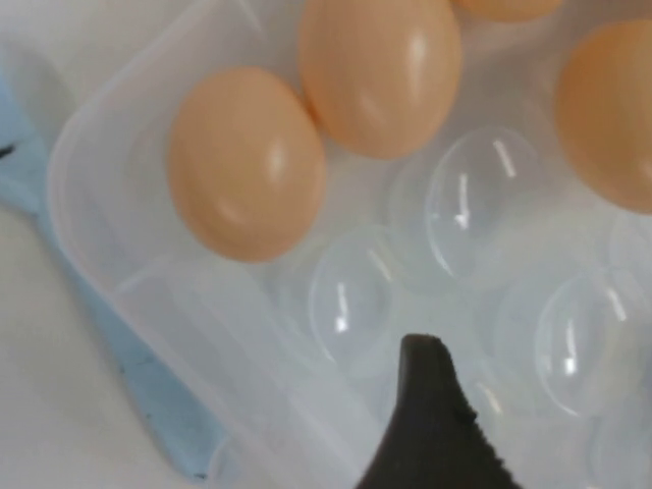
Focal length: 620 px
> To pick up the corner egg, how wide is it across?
about 4.1 cm
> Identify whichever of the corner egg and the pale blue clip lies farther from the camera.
the pale blue clip
